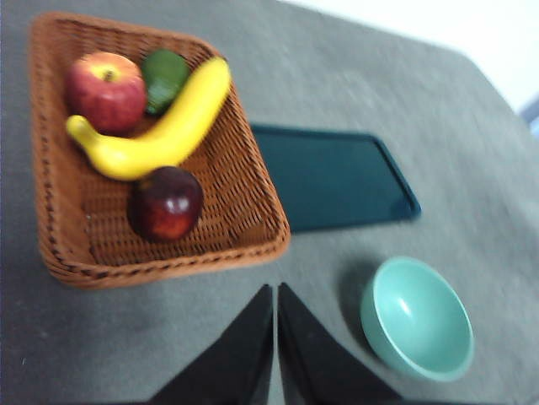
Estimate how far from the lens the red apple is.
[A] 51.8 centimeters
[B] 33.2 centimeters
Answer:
[B] 33.2 centimeters
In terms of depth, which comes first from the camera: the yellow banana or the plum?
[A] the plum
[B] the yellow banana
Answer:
[A] the plum
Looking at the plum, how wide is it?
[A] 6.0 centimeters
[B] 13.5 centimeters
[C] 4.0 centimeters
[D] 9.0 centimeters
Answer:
[A] 6.0 centimeters
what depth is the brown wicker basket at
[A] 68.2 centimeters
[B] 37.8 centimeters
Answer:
[B] 37.8 centimeters
